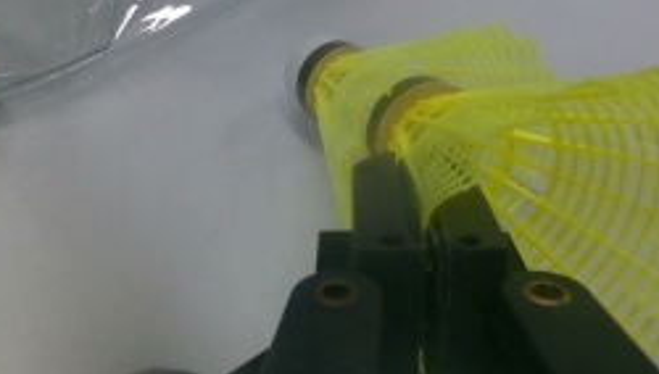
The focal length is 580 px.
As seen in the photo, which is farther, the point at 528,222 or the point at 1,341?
the point at 1,341

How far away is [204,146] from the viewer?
0.193m

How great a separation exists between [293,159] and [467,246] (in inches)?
4.47

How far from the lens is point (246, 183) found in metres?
0.181

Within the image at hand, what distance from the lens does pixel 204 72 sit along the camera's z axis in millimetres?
215

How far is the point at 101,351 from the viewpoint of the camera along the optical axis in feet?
0.508

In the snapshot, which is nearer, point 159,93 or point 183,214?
point 183,214

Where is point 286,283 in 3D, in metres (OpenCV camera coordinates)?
(-0.012, 0.026, 0.159)

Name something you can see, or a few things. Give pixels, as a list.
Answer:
- yellow mesh skirt (589, 167)

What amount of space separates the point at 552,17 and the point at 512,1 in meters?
0.017

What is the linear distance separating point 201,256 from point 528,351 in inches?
4.78

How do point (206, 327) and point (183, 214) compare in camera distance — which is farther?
point (183, 214)

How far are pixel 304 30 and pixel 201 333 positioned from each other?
0.400 feet

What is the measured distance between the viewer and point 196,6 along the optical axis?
239mm

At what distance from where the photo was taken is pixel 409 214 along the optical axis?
8.5 centimetres

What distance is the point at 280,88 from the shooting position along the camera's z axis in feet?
0.667

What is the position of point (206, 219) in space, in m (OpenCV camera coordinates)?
(-0.037, 0.010, 0.175)

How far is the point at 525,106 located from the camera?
0.372 ft
